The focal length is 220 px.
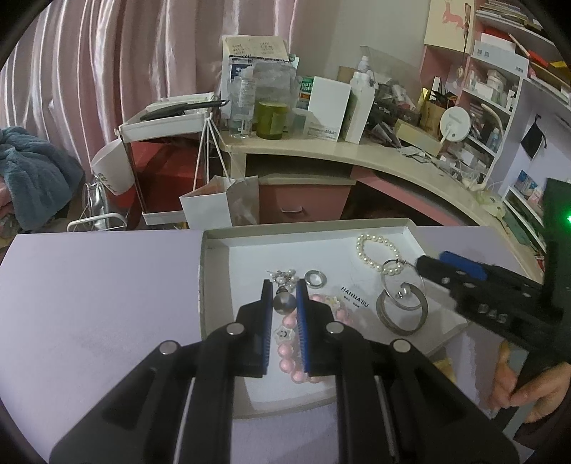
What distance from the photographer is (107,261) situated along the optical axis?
20.5 centimetres

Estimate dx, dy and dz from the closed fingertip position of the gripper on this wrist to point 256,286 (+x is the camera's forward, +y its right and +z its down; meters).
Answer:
(0.090, -0.029, 0.020)

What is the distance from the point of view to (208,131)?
1.371 feet

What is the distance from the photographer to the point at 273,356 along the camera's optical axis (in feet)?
0.556

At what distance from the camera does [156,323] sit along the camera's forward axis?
0.171m

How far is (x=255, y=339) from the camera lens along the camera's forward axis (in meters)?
0.071

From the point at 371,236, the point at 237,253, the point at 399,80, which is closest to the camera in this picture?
the point at 237,253

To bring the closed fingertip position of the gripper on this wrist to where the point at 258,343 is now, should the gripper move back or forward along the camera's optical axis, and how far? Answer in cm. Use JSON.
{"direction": "back", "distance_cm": 6.1}

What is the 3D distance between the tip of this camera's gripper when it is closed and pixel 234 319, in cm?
8.8

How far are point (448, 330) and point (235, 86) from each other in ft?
2.044

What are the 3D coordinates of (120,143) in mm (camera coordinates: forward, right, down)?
(337, -347, -190)

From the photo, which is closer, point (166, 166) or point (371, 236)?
point (371, 236)

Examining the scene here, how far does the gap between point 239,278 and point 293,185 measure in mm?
438

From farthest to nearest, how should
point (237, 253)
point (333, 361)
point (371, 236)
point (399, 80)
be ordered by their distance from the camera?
point (399, 80)
point (371, 236)
point (237, 253)
point (333, 361)

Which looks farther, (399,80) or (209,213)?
(399,80)

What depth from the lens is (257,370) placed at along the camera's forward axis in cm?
6.0

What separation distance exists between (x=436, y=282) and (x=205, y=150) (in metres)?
0.484

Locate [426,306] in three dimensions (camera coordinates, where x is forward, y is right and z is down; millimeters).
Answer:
(210, 168, 86)

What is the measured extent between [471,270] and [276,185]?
0.521 metres

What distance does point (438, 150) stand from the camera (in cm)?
71.2

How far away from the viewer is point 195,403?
3.9 centimetres

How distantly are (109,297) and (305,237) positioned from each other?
24.6 cm

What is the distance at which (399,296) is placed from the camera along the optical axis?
0.753ft

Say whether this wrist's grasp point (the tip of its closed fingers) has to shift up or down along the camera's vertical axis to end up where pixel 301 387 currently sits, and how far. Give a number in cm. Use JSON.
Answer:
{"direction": "down", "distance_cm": 9.4}

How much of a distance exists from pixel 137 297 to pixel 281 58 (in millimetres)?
690

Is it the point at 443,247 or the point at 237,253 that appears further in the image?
the point at 443,247

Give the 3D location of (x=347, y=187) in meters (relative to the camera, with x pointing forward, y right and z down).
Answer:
(0.666, 0.198, -0.145)
